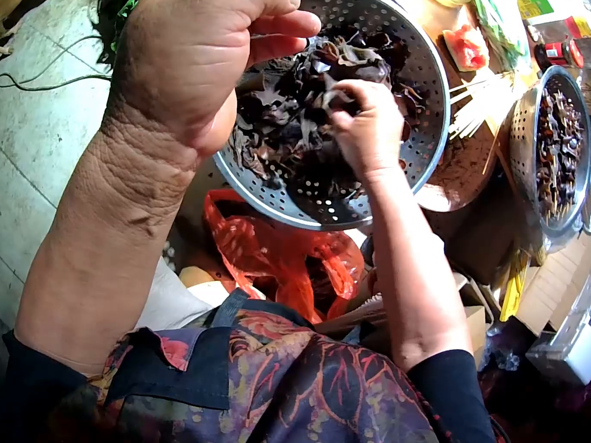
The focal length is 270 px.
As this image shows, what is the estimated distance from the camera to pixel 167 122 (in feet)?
0.27

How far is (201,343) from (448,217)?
799mm

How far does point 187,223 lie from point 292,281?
0.901 ft

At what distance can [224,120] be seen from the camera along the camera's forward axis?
0.12m

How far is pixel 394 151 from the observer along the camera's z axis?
0.943ft

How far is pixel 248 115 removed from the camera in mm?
339

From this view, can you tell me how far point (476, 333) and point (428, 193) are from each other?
1.334ft

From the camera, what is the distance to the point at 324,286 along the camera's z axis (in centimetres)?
61.6

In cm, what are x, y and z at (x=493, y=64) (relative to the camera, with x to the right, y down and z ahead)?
(40.4, -31.8, 35.6)

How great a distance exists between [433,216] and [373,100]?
23.10 inches

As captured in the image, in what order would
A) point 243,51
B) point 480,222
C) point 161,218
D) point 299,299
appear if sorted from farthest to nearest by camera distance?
point 480,222 > point 299,299 > point 161,218 > point 243,51

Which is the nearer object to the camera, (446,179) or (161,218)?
(161,218)

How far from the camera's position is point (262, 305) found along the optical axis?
425 millimetres

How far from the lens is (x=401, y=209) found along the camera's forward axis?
0.27 metres

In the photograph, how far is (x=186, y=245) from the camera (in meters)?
0.59

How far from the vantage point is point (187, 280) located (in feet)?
1.60

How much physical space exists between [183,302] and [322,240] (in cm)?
26.4

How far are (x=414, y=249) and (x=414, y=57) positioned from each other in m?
0.28

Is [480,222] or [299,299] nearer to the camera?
[299,299]

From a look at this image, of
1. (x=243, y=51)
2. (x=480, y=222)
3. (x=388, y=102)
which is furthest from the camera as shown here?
(x=480, y=222)

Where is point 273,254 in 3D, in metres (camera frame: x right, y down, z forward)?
(-0.040, 0.059, 0.477)

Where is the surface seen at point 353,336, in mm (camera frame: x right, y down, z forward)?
(74, 145, 309)
